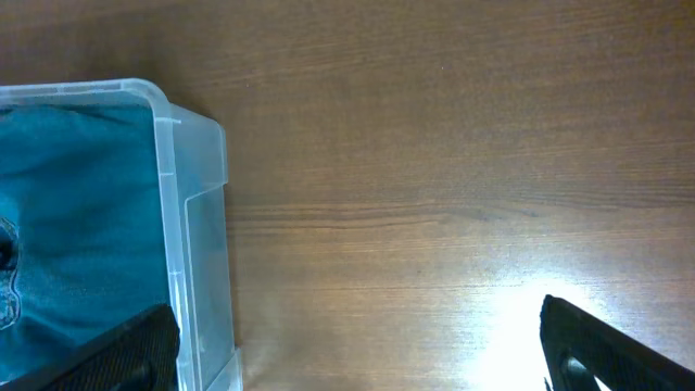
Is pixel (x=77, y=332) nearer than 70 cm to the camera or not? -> Yes.
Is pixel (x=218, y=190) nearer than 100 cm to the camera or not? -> Yes.
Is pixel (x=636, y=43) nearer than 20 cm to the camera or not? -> No.
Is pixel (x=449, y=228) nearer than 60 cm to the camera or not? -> Yes.
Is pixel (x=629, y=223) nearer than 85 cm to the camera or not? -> Yes.
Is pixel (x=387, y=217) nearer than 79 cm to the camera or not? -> Yes.
